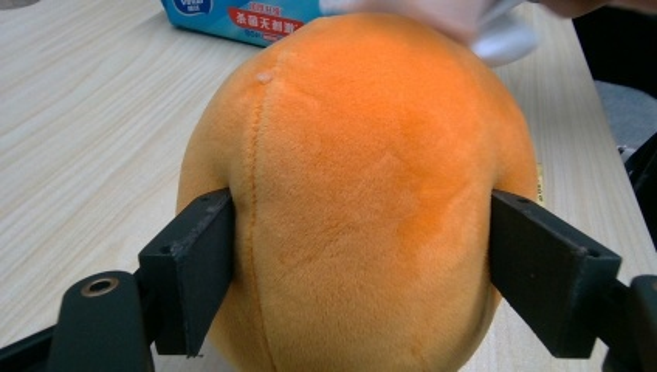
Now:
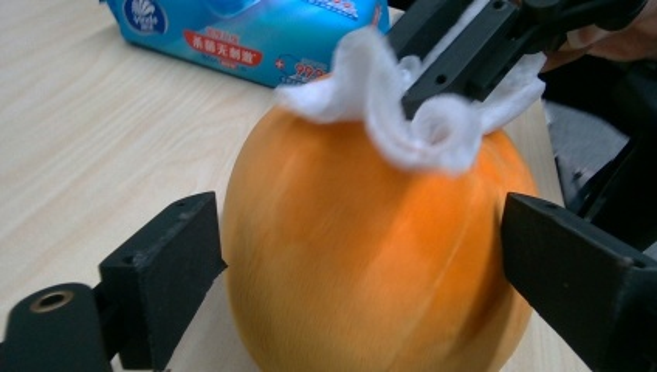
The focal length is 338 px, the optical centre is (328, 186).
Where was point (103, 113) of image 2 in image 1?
[160, 88]
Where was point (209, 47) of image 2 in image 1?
[252, 22]
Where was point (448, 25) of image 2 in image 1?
out of view
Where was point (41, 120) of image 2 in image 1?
[108, 96]
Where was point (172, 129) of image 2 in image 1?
hidden
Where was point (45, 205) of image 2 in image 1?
[122, 165]
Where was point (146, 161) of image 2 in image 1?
hidden
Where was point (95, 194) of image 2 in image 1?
[163, 155]
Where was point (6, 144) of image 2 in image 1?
[83, 118]
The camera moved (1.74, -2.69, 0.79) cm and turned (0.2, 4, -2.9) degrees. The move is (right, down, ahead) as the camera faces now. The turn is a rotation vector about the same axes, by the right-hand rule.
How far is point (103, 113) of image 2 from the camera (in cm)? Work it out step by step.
Match in image 1: (160, 88)
Lens distortion: small
Without the rotation = (160, 88) rotated by (-0.2, -4, 2.9) degrees = (135, 76)
Parallax in y = 76 - 113 = -37 px
Pixels from centre = 76 - 186 = -110 px
Depth = (focal length * move down - pixels from centre * move ahead) / parallax = (338 * (-2.69) - (-110) * 0.79) / (-37) = (-909.22 - (-86.9)) / (-37) = -822.32 / (-37) = 22.2 cm
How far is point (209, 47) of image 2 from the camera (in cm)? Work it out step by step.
Match in image 1: (252, 22)
Lens distortion: small
Without the rotation = (252, 22) rotated by (-0.2, -4, 2.9) degrees = (236, 16)
Parallax in y = 16 - 47 = -31 px
Pixels from centre = 16 - 186 = -170 px
Depth = (focal length * move down - pixels from centre * move ahead) / parallax = (338 * (-2.69) - (-170) * 0.79) / (-31) = (-909.22 - (-134.3)) / (-31) = -774.92 / (-31) = 25.0 cm
